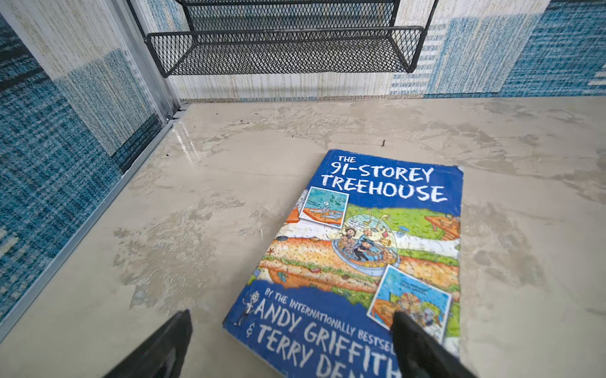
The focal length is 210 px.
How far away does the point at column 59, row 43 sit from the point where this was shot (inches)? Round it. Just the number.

10

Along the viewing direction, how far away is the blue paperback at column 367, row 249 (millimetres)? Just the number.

162

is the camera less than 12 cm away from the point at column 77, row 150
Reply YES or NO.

NO

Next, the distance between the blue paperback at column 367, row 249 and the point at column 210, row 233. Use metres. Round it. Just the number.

0.15

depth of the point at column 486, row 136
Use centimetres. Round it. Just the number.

29

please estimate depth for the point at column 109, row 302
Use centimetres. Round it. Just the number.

18

